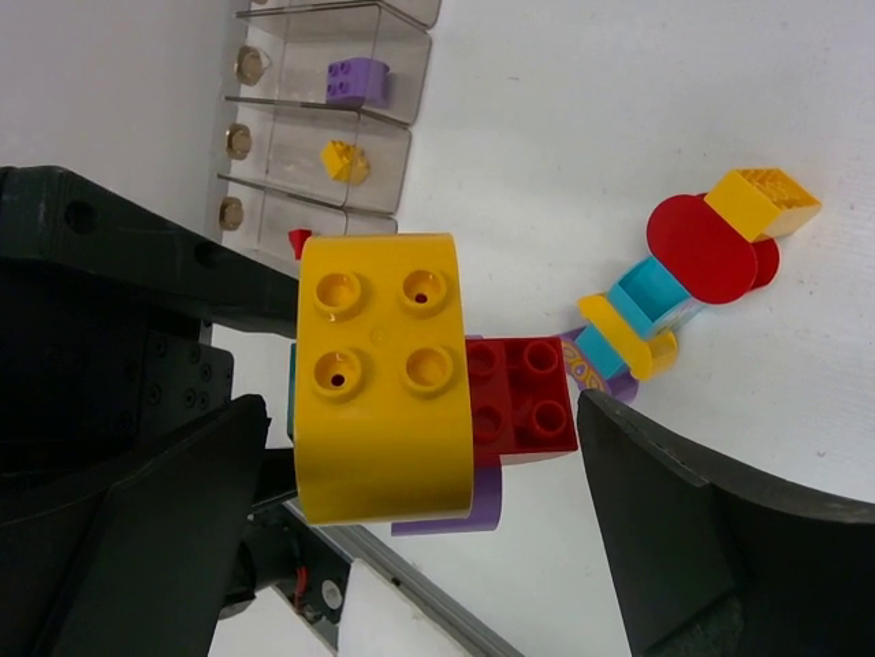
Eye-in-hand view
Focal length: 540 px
[request] how far to the purple lego located at [360, 78] from the fingertips
Tell me briefly.
[reply] 15.2 inches away.
[request] how far to the yellow brick located at [384, 441] from the fingertips
Tell me briefly.
[reply] 2.0 inches away.
